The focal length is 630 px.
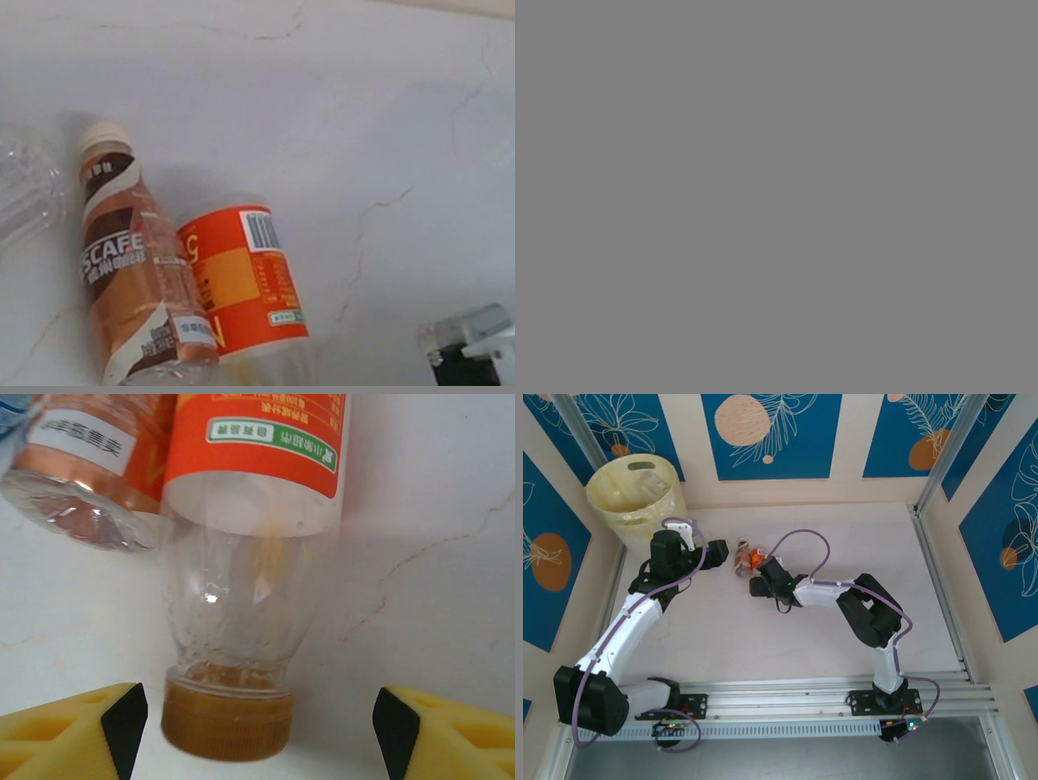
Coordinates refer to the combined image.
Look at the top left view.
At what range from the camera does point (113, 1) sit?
47.7 centimetres

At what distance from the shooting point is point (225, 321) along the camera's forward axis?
327 millimetres

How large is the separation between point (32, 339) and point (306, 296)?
0.175m

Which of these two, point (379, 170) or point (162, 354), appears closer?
point (162, 354)

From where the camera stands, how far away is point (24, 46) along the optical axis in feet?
1.373

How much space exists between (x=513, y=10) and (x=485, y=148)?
225 millimetres

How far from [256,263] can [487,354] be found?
0.127 m

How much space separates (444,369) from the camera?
0.259 metres

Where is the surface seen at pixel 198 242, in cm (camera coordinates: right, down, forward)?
(-3.3, 2.7, 34.5)

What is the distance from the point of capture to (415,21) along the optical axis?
640 mm

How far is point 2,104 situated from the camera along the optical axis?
0.389 meters

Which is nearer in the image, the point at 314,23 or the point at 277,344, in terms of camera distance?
the point at 277,344

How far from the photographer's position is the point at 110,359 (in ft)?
0.966

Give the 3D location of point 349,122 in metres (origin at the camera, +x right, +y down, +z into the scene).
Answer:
(0.074, -0.058, 0.519)

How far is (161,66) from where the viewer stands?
46.3 cm

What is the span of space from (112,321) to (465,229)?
1.041 feet

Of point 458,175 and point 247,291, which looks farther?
point 458,175
